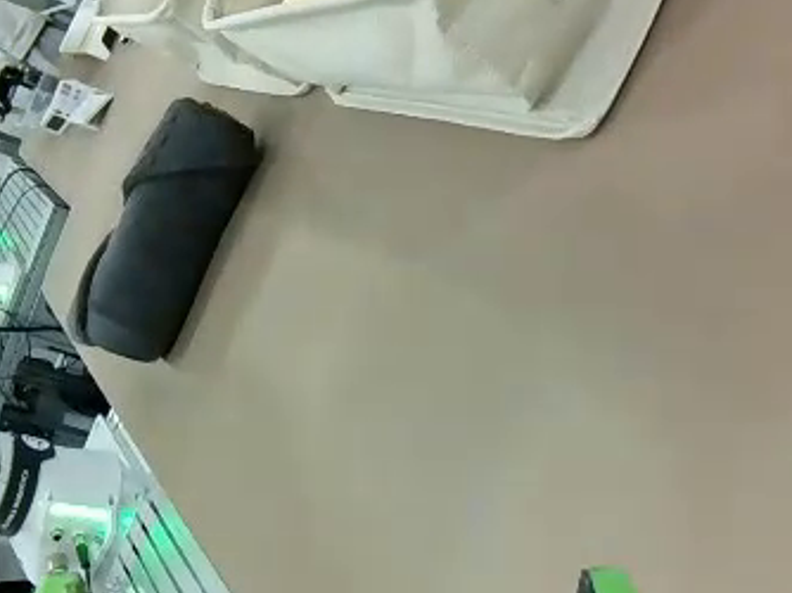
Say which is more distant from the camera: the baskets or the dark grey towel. the dark grey towel
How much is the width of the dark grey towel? 82 mm
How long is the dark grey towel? 211 mm
